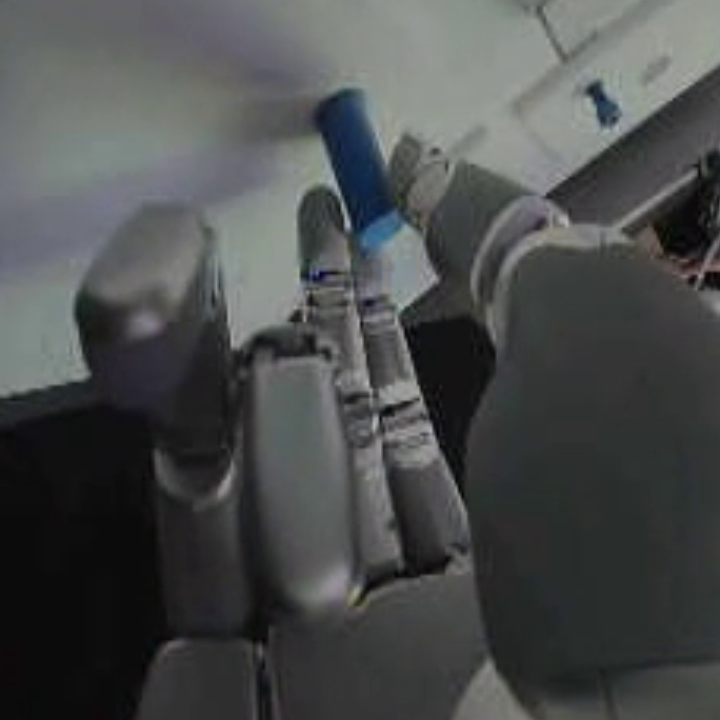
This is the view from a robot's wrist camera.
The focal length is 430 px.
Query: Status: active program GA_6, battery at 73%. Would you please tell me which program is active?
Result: The active program is GA_6.
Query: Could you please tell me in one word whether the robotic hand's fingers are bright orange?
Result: No.
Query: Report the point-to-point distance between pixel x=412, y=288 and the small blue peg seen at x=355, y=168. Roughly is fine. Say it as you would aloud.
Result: Twenty-eight centimetres
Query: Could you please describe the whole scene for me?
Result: A grey robotic hand with jointed fingers reaches towards a pale surface, with a blue cylindrical object near its fingertips. Another small blue object lies further away towards the upper right. Some dark areas and clutter can be seen around the edges.
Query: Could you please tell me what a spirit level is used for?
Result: A spirit level is used to check whether a surface is perfectly horizontal or vertical.
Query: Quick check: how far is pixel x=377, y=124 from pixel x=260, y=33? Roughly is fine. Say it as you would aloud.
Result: Seven centimetres
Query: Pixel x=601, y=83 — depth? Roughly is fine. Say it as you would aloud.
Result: Eighteen centimetres
